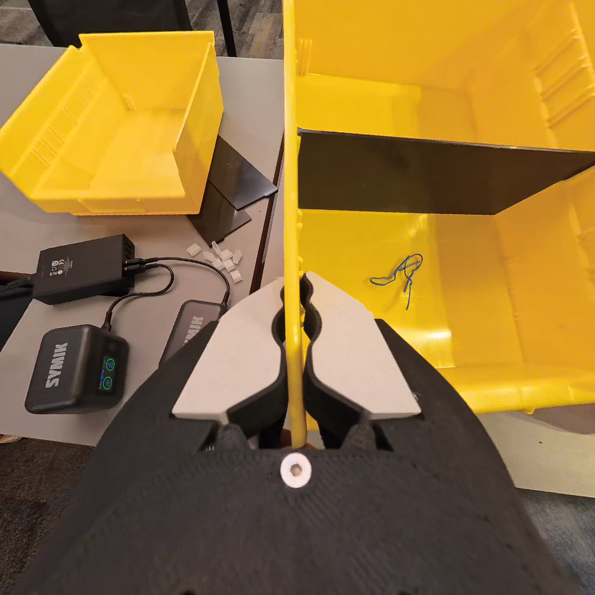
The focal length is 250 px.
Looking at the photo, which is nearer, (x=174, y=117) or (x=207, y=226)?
(x=207, y=226)

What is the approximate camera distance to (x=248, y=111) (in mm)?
469

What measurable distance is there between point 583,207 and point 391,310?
0.447ft

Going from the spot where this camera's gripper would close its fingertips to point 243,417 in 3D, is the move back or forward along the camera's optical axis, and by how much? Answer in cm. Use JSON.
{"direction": "back", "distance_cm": 7.8}

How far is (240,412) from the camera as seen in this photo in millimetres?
64

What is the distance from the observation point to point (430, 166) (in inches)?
6.06

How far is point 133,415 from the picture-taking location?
2.48 inches

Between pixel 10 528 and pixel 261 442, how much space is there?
3.742 ft

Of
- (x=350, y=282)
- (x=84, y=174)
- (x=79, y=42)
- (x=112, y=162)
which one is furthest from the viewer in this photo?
(x=79, y=42)

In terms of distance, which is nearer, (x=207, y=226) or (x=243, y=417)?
(x=243, y=417)

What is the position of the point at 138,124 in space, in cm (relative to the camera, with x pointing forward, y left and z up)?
(45.7, 29.0, 31.6)

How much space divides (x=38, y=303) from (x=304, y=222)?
355mm

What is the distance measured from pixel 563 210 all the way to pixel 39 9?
4.311 ft

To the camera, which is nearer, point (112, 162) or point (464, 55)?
point (464, 55)

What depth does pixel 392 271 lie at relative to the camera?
0.195 meters

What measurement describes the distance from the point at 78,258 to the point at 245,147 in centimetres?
30.3

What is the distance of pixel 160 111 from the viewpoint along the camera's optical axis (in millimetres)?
473

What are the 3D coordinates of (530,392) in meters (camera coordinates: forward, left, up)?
(0.140, -0.131, -0.054)

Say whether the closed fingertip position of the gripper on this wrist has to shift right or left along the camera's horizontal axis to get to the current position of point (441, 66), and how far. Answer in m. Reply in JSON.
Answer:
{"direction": "right", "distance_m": 0.122}

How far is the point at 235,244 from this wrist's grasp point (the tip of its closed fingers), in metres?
0.231

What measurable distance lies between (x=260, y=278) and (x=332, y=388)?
10.99 inches

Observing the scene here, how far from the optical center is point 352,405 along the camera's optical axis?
0.212 feet

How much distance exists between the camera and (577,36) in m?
0.162

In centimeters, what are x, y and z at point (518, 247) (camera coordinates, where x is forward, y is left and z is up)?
(19.7, -17.5, 3.9)

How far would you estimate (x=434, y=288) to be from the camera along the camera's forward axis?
7.76 inches

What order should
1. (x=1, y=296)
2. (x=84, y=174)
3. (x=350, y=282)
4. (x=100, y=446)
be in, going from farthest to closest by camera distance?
(x=84, y=174), (x=1, y=296), (x=350, y=282), (x=100, y=446)

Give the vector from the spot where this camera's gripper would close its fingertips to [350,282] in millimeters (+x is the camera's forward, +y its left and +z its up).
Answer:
(47, -40, 1)
